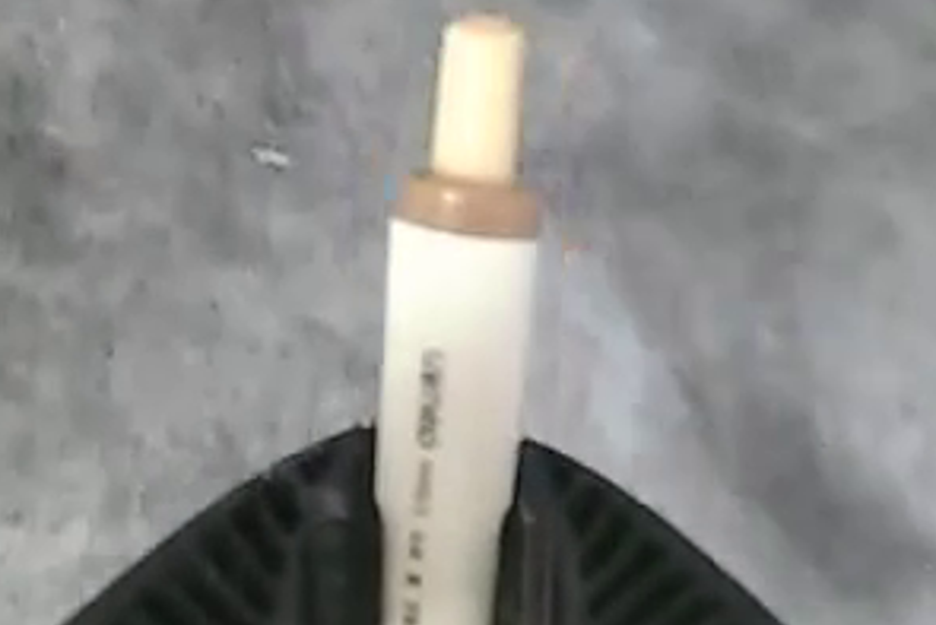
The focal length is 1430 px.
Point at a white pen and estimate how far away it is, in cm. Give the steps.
Pixel: (439, 379)
Edges: (379, 512), (503, 520)
Apparent span = √((503 - 379)² + (520 - 512)²) = 124 px
Physical span ≈ 1.1 cm
Distance = focal length × physical span / apparent span = 1430 × 1.1 / 124 = 12.7 cm
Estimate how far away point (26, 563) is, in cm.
18.9
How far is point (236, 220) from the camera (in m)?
0.167
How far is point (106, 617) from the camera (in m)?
0.103
